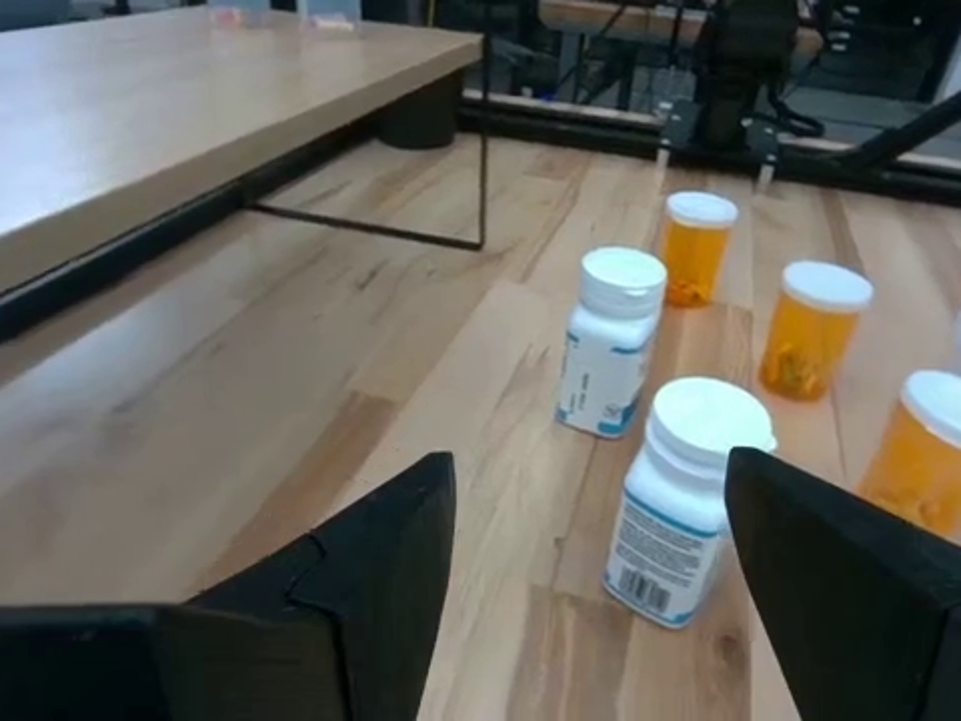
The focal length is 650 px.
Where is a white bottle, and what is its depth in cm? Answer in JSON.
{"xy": [709, 419], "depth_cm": 21.0}
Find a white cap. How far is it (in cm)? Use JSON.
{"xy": [957, 409], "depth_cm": 24.8}
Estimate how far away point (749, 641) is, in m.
0.24
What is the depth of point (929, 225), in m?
0.61
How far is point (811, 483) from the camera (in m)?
0.09
